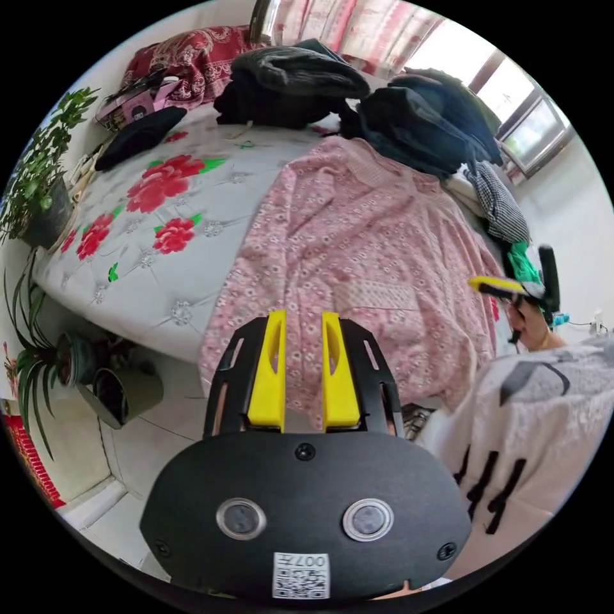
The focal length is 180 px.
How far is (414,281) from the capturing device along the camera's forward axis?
303mm

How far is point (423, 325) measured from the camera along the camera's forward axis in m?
0.280

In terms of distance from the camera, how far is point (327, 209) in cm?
30.0

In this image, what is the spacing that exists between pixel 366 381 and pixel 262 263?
0.653 feet

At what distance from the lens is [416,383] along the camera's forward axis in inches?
10.06

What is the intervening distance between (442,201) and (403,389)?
52.6 cm

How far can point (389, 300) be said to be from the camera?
0.916 feet

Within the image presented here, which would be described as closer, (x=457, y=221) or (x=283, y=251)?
(x=283, y=251)

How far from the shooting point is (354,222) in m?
0.308

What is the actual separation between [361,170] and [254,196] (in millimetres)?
284

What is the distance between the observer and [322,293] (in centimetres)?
25.2

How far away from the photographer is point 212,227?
0.254 meters

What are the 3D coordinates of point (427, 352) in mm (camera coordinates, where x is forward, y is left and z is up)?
(267, -202, -70)

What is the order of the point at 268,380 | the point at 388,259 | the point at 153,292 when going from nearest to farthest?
1. the point at 268,380
2. the point at 153,292
3. the point at 388,259

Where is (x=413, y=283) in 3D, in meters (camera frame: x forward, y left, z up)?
(0.301, -0.192, 0.053)

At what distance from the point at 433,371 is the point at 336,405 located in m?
0.294

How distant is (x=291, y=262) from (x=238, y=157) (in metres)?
0.334

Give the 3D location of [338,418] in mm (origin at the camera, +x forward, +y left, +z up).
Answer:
(61, -10, -41)

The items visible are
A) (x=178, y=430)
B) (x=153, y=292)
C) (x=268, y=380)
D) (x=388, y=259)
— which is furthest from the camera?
(x=178, y=430)

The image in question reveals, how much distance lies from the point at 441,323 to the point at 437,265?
132 millimetres

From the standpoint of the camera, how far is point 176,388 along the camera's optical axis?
2.932ft

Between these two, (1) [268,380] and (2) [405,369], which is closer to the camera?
(1) [268,380]

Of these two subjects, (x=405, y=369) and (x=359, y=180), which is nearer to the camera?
(x=405, y=369)
